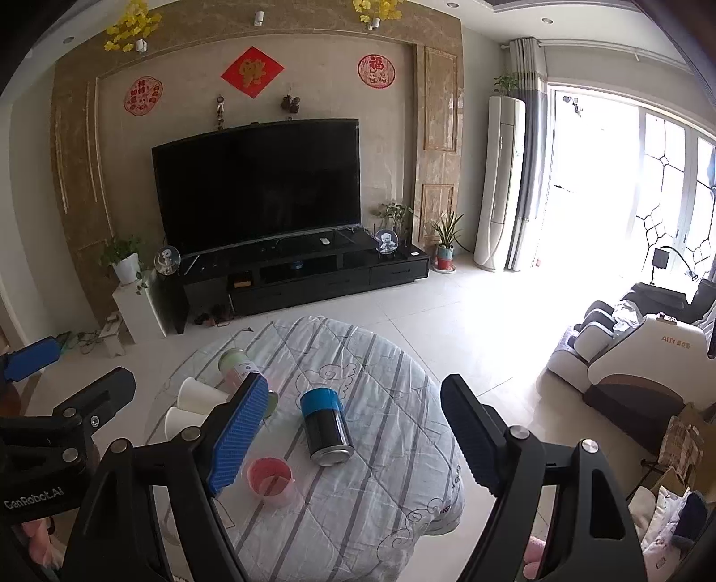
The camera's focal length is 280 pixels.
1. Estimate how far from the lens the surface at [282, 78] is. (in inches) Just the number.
55.2
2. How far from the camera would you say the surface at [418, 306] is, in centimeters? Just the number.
199.8
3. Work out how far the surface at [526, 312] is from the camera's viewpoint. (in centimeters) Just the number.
191.7
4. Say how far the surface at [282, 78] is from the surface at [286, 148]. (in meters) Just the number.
0.596
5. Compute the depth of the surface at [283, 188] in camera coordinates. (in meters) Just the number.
1.719
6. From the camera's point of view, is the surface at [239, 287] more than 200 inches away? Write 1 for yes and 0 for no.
0
